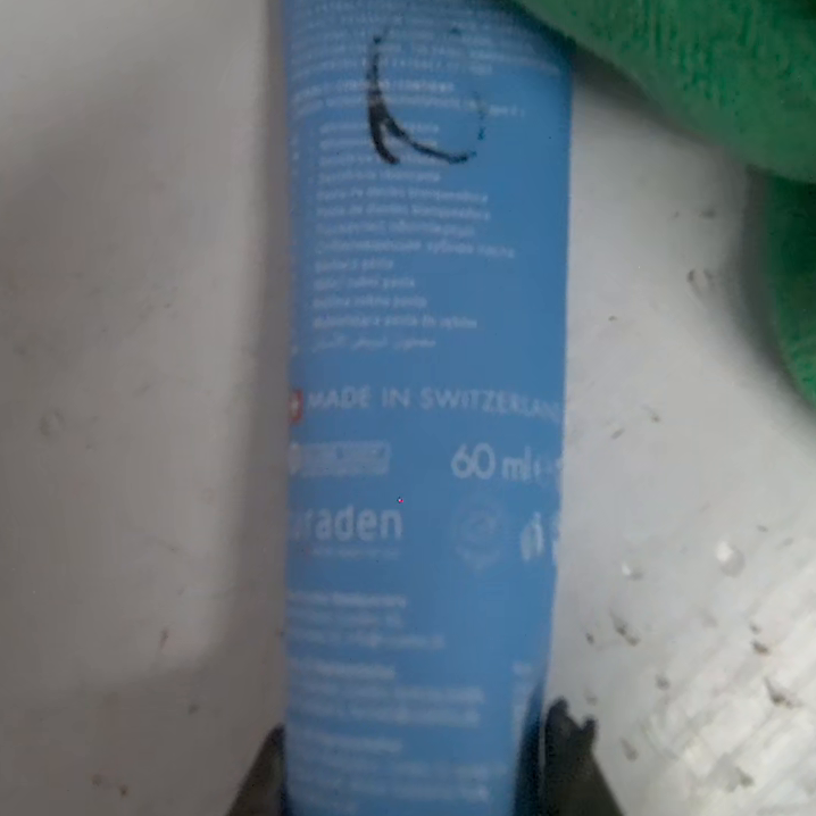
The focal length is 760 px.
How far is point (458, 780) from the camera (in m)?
0.082
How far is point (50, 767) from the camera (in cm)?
10.1
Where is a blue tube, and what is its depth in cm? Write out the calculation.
Position in the image: (424, 77)
Endpoints: (292, 431), (560, 429)
Size in the image = sqrt((560 - 292)**2 + (431 - 429)**2) = 268 px
Real size ~ 3.2 cm
Distance = focal length * real size / size in the image = 760 * 3.2 / 268 = 9.1 cm
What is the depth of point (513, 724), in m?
0.085
